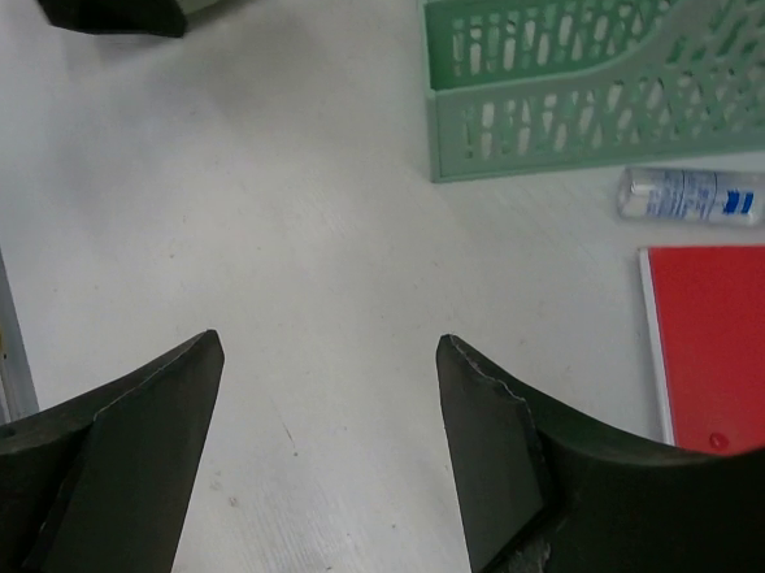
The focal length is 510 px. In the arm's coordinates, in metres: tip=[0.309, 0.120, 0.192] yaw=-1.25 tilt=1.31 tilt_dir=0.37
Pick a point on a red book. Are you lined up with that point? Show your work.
Red book: at (703, 291)
Spot straight below the gripper: (391, 432)
Gap right in the image: about 0.178 m
Gap up in the image: about 0.067 m
Image right, in the arm's axes = (cos(yaw), sin(yaw)) = (cos(-1.25), sin(-1.25)) = (0.315, -0.949)
Image up, in the arm's axes = (-sin(yaw), cos(yaw)) = (0.949, 0.315)
Move = gap right * image right + gap up * image up = 0.178 * (0.315, -0.949) + 0.067 * (0.949, 0.315) = (0.120, -0.148) m
Goal = tip + move = (0.309, 0.120) + (0.120, -0.148) = (0.429, -0.028) m
Length of the move = sqrt(0.120^2 + (-0.148)^2) = 0.191 m
Lined up (within 0.02 m)? 0.191 >= 0.02, so no
